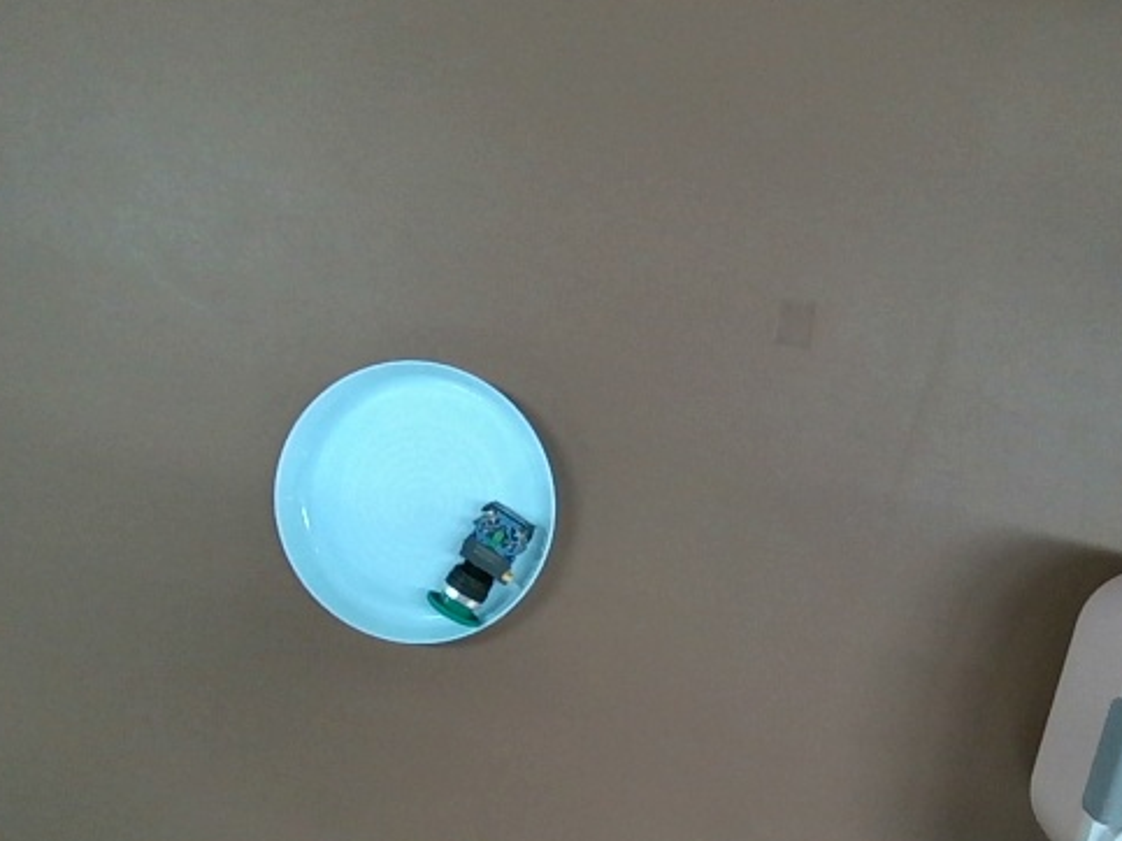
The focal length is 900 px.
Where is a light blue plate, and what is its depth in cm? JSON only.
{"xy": [400, 449], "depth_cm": 59.6}
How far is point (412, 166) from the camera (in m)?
0.576
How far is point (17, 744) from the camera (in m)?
0.634
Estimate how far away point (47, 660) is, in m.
0.625
